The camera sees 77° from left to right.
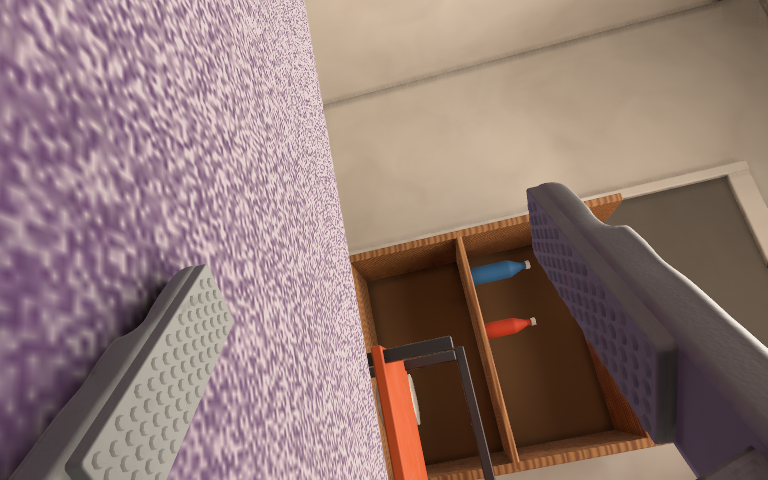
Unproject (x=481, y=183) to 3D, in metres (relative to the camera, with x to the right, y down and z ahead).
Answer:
(0.492, -0.285, 2.446)

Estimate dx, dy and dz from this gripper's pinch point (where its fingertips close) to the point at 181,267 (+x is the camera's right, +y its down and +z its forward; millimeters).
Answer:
(-61, 4, 9)

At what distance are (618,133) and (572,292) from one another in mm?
2616

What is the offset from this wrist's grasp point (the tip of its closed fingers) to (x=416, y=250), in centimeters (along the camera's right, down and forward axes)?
(13.0, 3.6, 174.2)

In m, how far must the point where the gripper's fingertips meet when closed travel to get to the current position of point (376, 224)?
2.324

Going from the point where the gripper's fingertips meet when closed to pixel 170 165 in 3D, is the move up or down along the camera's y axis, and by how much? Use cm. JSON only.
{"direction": "up", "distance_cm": 3.0}

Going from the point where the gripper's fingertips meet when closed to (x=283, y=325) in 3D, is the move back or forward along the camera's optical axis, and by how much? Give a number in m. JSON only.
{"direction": "forward", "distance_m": 0.092}

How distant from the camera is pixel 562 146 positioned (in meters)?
2.437

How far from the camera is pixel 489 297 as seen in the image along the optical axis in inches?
82.41

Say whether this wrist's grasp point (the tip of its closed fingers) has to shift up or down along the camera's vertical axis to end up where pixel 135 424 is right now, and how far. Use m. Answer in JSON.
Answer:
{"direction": "down", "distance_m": 0.032}

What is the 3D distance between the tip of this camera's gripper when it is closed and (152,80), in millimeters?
97

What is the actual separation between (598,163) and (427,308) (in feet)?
3.696

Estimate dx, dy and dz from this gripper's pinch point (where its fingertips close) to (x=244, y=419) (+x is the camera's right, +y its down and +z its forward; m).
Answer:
(-0.046, 0.060, 0.028)

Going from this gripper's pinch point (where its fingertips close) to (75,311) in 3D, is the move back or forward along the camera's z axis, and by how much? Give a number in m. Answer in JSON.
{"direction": "back", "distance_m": 0.040}

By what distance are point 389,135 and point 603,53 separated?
3.951ft

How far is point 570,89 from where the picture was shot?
2.524m

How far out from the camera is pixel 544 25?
2.463 metres

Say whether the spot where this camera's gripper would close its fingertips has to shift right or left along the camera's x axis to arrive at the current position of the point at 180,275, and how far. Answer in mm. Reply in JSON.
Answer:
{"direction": "left", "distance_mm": 54}

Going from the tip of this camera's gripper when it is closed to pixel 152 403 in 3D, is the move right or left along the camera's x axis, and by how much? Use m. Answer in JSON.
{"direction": "left", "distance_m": 0.045}

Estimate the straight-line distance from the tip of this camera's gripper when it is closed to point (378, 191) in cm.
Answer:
238.9
